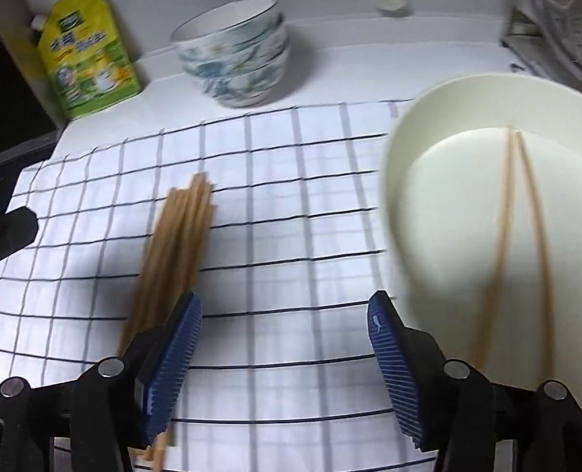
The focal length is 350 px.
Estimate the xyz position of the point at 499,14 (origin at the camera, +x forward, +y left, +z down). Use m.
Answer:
(0.378, -0.313, -0.323)

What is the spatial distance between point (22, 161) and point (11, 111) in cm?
8.0

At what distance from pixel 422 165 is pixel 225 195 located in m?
0.172

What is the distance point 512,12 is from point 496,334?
45.6cm

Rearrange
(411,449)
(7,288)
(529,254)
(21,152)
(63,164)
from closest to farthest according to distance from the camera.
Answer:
1. (411,449)
2. (529,254)
3. (7,288)
4. (63,164)
5. (21,152)

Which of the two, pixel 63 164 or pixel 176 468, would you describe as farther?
pixel 63 164

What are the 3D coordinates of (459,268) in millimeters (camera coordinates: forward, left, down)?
(222, -115, 23)

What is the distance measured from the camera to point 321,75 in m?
0.395

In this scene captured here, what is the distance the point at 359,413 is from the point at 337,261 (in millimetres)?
113

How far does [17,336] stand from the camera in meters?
0.255

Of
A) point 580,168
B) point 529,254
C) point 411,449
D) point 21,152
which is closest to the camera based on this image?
point 411,449

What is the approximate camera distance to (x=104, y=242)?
30.1cm

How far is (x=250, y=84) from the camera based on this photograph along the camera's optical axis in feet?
1.084

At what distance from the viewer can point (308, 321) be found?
242mm

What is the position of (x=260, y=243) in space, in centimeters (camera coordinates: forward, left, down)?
(28.0, 2.4, 0.6)

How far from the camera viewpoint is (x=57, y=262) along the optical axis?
29.5 centimetres

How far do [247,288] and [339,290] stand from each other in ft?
0.223

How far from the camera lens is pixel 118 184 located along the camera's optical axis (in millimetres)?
333

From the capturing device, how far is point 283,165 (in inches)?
12.51

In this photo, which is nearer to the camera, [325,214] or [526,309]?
[526,309]

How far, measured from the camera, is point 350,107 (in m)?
0.316

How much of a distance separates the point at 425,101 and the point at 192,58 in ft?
0.726

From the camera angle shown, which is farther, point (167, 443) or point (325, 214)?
point (325, 214)
